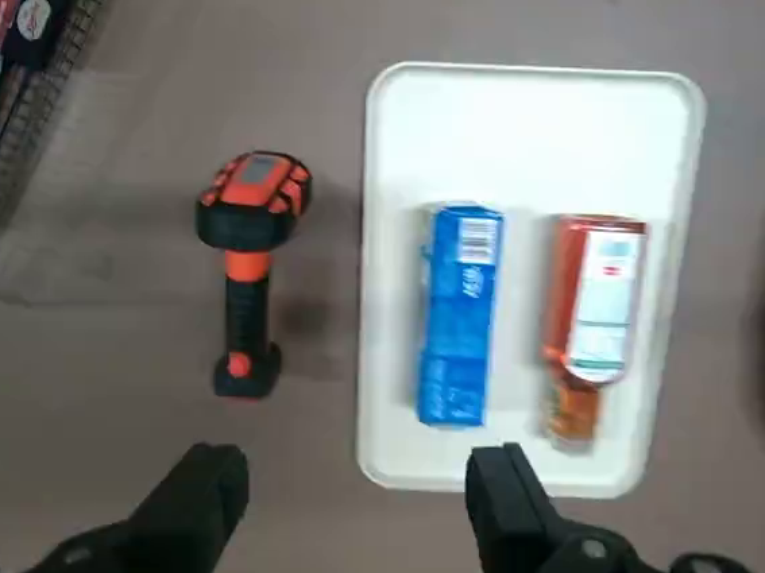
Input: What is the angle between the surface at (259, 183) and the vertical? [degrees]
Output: 25°
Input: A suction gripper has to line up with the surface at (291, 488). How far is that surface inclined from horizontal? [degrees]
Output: 0°
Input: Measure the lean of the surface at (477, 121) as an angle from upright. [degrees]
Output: 90°
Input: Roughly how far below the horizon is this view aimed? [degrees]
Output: 76°
